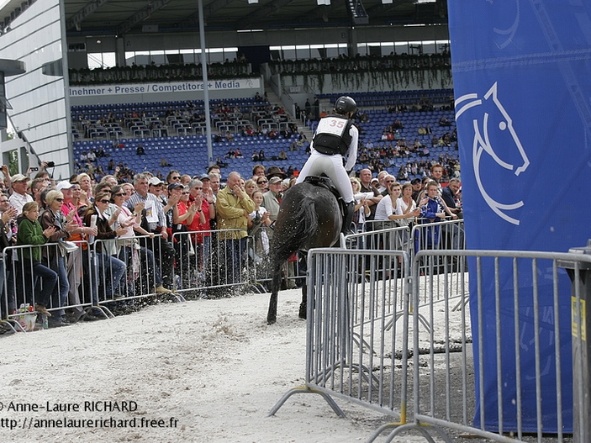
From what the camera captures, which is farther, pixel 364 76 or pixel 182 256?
pixel 364 76

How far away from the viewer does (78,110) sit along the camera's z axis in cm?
4708

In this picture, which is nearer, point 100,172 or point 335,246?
point 335,246

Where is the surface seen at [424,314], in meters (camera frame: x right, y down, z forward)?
(1.56, 1.13, 10.68)

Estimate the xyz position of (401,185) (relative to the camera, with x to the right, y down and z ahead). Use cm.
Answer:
(189, -65, 1578)

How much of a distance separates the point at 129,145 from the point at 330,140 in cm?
3311

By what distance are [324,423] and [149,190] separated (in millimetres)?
8015

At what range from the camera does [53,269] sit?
10.9 metres

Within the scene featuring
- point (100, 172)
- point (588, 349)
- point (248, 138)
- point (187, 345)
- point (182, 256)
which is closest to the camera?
point (588, 349)

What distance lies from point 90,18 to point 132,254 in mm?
41763

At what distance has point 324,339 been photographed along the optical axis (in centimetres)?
606

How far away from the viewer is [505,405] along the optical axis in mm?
5220

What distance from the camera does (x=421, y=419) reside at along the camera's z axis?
487cm

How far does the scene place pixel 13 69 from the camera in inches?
1600

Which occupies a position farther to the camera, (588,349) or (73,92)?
(73,92)

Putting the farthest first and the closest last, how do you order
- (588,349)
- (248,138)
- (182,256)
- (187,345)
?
1. (248,138)
2. (182,256)
3. (187,345)
4. (588,349)

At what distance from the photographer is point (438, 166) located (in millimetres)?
16462

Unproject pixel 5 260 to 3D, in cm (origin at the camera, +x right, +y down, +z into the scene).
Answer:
(-340, 45, 1040)

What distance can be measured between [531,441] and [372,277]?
142cm

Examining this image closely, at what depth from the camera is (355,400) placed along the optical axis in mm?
5483

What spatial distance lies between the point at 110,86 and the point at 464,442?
44401 mm

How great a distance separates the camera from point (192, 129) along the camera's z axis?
4464cm

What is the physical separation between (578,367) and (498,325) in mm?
591
